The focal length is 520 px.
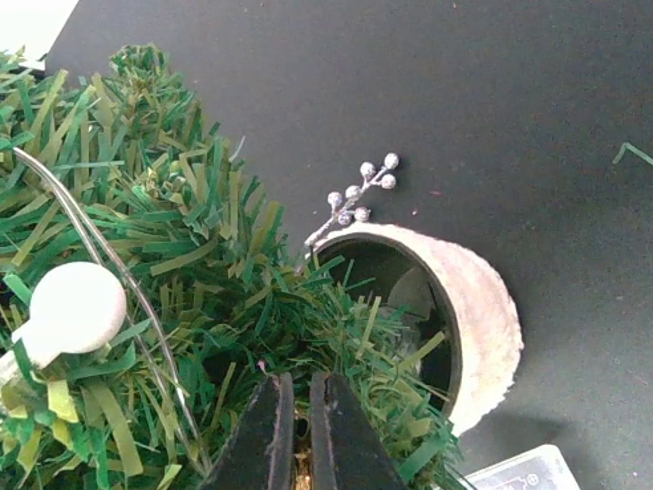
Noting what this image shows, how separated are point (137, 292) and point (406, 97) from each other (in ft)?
0.76

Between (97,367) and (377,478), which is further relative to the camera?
(97,367)

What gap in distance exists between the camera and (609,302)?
22.3 cm

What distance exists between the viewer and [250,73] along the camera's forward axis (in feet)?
1.30

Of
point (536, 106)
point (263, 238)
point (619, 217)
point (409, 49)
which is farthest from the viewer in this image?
point (409, 49)

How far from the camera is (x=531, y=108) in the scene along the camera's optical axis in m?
0.25

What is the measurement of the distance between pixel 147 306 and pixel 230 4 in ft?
1.27

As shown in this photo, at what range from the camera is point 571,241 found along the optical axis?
9.20 inches

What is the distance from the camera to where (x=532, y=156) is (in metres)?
0.24

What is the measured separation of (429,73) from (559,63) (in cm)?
6.9

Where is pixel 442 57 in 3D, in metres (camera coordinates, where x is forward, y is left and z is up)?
(0.278, -0.062, 0.100)

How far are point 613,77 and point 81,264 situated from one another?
8.80 inches

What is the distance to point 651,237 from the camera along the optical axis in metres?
0.21

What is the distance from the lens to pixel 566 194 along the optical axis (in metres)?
0.23

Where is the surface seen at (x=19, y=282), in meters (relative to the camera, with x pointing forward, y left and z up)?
(0.099, 0.061, -0.007)

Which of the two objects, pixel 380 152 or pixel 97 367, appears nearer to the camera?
pixel 97 367

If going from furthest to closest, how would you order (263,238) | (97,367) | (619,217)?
(619,217) > (263,238) > (97,367)

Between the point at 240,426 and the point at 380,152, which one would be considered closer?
the point at 240,426

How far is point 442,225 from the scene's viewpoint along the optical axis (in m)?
0.28

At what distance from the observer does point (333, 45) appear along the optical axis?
0.33m

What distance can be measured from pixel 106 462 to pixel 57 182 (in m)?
0.06

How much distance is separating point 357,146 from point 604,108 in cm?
13.7

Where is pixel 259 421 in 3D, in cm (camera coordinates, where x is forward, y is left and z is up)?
(7.3, 0.9, -2.5)
